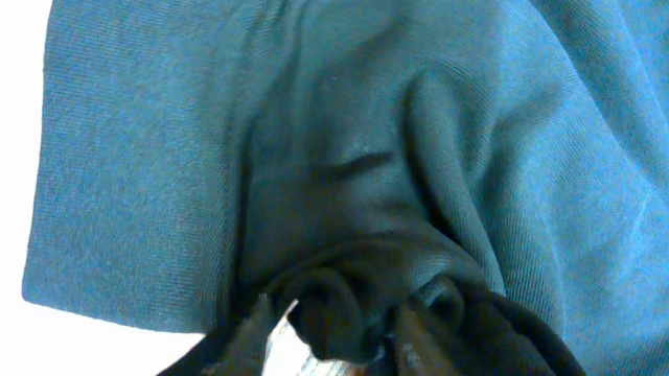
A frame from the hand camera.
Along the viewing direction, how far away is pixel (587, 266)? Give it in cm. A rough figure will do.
Roughly 12 centimeters from the viewpoint.
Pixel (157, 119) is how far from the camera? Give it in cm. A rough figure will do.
That's 10 centimeters.
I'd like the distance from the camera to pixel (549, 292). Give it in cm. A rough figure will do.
It's about 11 centimeters away.
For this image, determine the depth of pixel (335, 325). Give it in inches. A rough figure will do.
About 4 inches from the camera.
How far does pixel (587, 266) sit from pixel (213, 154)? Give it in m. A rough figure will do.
That's roughly 0.14 meters.
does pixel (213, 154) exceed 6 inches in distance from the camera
nope
